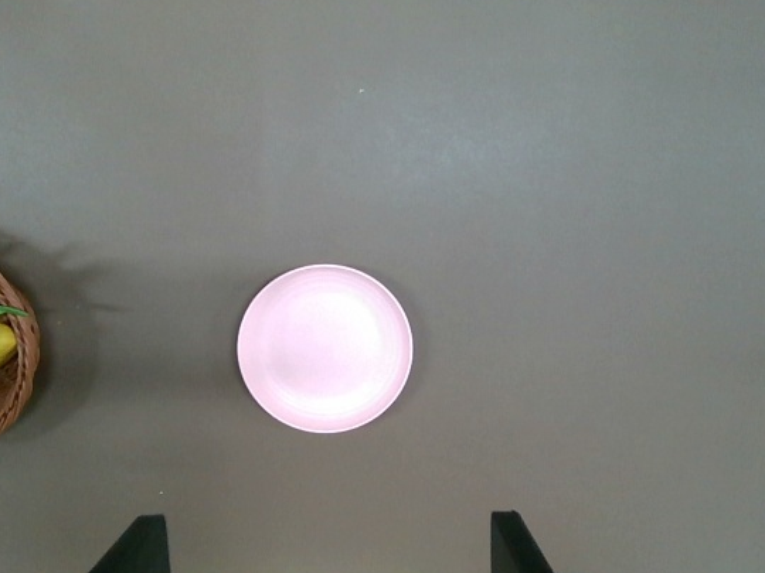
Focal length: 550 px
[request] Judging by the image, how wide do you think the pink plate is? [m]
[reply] 0.19
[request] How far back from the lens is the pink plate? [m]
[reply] 0.63
